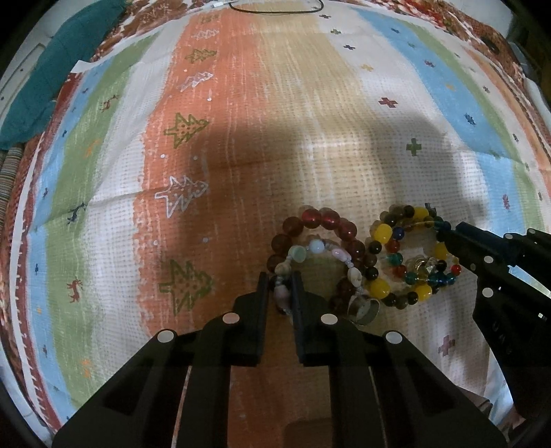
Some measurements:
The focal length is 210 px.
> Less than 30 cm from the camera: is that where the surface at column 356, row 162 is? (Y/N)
Y
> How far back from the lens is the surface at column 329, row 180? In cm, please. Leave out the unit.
14.5
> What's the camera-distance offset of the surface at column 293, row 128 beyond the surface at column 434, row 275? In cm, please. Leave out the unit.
3.1
